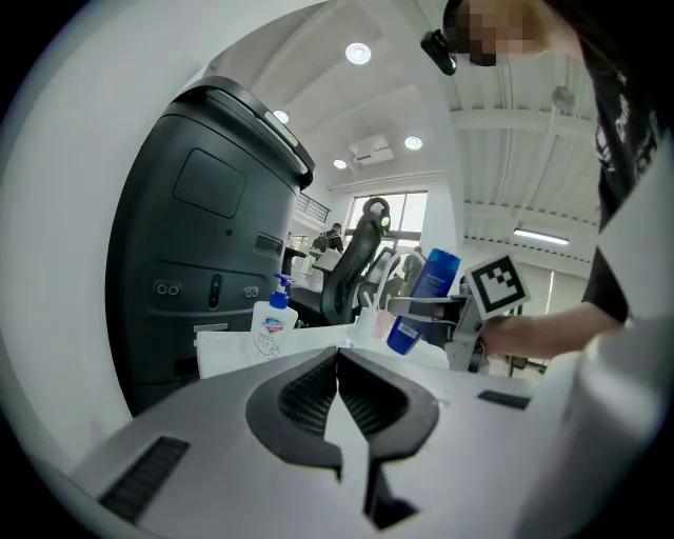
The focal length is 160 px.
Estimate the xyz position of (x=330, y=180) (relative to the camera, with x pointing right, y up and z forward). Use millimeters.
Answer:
(-289, 4041, 6719)

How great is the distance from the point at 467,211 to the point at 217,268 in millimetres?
3780

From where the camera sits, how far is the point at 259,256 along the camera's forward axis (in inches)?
18.24

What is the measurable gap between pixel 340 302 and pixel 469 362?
0.765 meters

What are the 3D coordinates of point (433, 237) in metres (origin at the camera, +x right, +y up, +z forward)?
(2.866, 0.930, 4.242)

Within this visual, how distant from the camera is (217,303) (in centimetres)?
36.3

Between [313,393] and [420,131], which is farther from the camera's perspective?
[420,131]

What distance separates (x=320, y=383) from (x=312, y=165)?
23.24 inches

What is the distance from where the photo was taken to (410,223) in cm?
497.5

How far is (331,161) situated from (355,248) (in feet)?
20.893

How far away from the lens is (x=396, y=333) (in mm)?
250

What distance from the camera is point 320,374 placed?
0.083 metres

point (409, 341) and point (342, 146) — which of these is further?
point (342, 146)

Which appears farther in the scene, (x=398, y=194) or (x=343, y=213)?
(x=343, y=213)

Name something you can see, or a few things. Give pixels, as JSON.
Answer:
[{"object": "bright window", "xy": [405, 212]}]

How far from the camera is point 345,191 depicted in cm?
670.8

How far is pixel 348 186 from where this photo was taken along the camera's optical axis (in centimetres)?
640.7

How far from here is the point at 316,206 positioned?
22.138 ft
